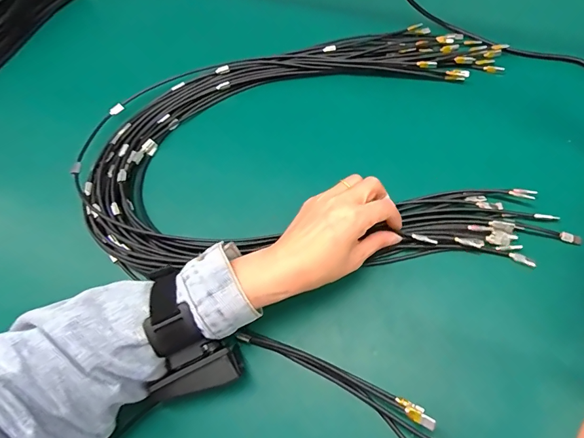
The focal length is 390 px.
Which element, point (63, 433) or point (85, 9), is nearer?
point (63, 433)

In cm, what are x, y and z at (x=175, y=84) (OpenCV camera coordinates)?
(-15.0, -18.2, 54.0)

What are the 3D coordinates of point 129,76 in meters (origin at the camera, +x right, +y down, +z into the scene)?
(-0.292, -0.266, 0.761)

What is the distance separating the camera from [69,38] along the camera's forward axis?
0.70 metres

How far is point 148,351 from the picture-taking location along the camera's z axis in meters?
0.32

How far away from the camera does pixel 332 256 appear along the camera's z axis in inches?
12.57

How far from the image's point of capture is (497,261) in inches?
13.70

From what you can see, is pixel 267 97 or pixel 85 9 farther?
pixel 85 9

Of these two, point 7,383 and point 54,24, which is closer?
point 7,383

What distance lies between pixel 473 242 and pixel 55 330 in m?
0.35

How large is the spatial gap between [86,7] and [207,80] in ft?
1.14

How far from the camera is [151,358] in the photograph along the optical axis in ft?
1.07

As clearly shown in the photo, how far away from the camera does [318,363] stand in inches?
13.80

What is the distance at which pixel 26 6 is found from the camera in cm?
66.8

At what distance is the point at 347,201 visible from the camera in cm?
33.0

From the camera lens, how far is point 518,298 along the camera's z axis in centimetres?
32.7

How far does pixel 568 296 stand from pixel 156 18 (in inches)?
30.30

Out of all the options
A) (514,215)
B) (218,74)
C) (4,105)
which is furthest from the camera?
(4,105)

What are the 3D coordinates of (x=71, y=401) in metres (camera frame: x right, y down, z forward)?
(-0.150, 0.126, 0.310)

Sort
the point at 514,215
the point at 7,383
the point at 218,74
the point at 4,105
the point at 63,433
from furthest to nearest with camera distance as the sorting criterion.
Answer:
the point at 4,105
the point at 218,74
the point at 514,215
the point at 63,433
the point at 7,383

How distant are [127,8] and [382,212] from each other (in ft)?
2.14

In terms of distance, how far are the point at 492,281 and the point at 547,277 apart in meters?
0.05

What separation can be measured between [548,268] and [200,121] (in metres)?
0.45
